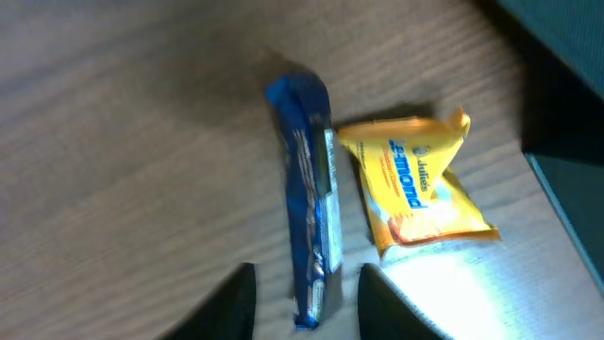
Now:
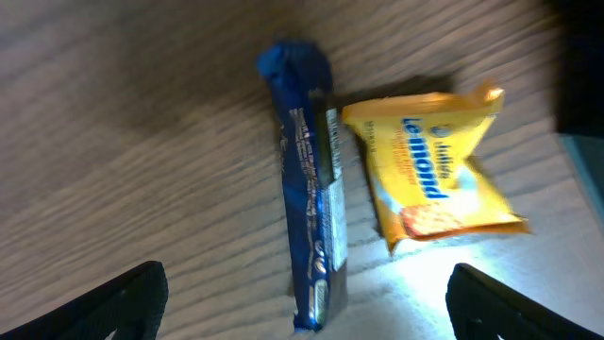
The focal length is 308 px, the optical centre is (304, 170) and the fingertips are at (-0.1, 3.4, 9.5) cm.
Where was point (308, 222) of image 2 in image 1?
[307, 229]
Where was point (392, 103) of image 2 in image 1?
[380, 127]
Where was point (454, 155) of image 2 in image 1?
[431, 171]
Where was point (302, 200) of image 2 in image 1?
[303, 210]
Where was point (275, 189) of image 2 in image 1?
[279, 200]
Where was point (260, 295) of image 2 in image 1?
[264, 298]
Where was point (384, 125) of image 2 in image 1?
[374, 145]
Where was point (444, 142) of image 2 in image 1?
[423, 160]
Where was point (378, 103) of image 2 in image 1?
[369, 127]
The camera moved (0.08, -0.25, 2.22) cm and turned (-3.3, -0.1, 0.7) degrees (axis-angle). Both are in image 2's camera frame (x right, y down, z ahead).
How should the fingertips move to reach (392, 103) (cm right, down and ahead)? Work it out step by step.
Match in image 1: (380, 127)
Lens distortion: small
With the camera's turn undone = (380, 127) rotated by (3.3, 0.1, -0.7) degrees = (381, 108)
Disparity in x = 381 - 392 = -11 px
Pixels from centre = 381 - 304 = 77 px
Depth = (focal length * move right - pixels from centre * move ahead) / disparity = (308 * 0.08 - 77 * 2.22) / (-11) = (24.64 - 170.94) / (-11) = -146.3 / (-11) = 13.3 cm
Right of the camera = (x - centre x) * depth / focal length = (392 - 304) * 13.3 / 308 = 3.8 cm
Down from the camera = (y - centre y) * depth / focal length = (103 - 170) * 13.3 / 308 = -2.9 cm
Offset = (right, down, depth) - fingertips = (3.8, -2.9, 13.3) - (-0.1, 3.4, 9.5) = (3.9, -6.3, 3.8) cm
Would closing now pinch that exact spot? no
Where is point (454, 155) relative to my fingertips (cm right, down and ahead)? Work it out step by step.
Match in image 1: (431, 171)
Lens distortion: small
With the camera's turn undone = (431, 171) rotated by (3.3, 0.1, -0.7) degrees = (432, 152)
Disparity in x = 432 - 454 = -22 px
Pixels from centre = 432 - 304 = 128 px
Depth = (focal length * move right - pixels from centre * move ahead) / disparity = (308 * 0.08 - 128 * 2.22) / (-22) = (24.64 - 284.16) / (-22) = -259.52 / (-22) = 11.8 cm
Right of the camera = (x - centre x) * depth / focal length = (454 - 304) * 11.8 / 308 = 5.7 cm
Down from the camera = (y - centre y) * depth / focal length = (155 - 170) * 11.8 / 308 = -0.6 cm
Offset = (right, down, depth) - fingertips = (5.7, -0.6, 11.8) - (-0.1, 3.4, 9.5) = (5.8, -4.0, 2.3) cm
Would closing now pinch that exact spot? no
